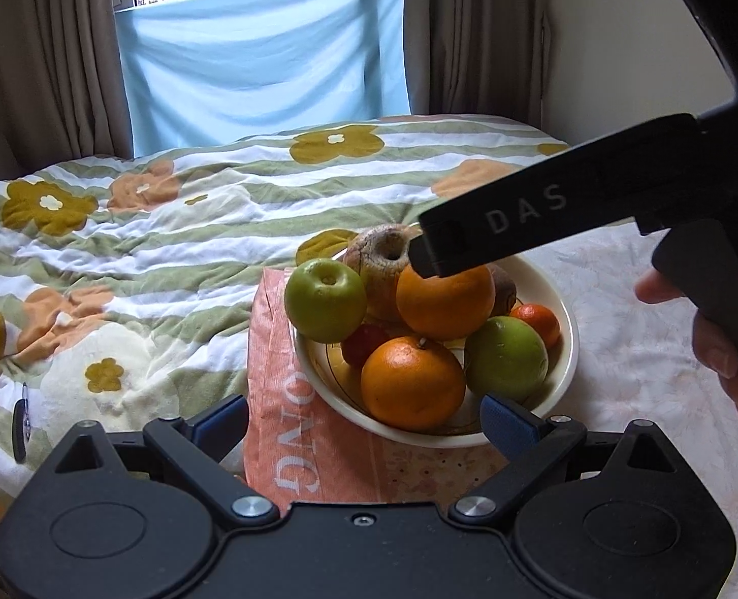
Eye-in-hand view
> Please tell me the depth of point (316, 326) as seen from the camera. Give it in cm. Answer in JSON.
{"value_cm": 22.2}
> i need the depth for point (311, 595)
Give it in cm. Answer in JSON.
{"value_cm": 4.1}
> Which of point (537, 319) and point (272, 198) is at the front, depth-wise? Answer in JSON.
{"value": "point (537, 319)"}
> If I'm looking through this camera, how far away is point (415, 9) (cm)? Answer in JSON.
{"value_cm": 107.4}
> Estimate the real-world distance between point (316, 326) and point (498, 467). Give it in cm. Answer in JSON.
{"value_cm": 14.1}
> What is the depth value of point (498, 467) (cm)? Answer in JSON.
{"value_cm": 20.6}
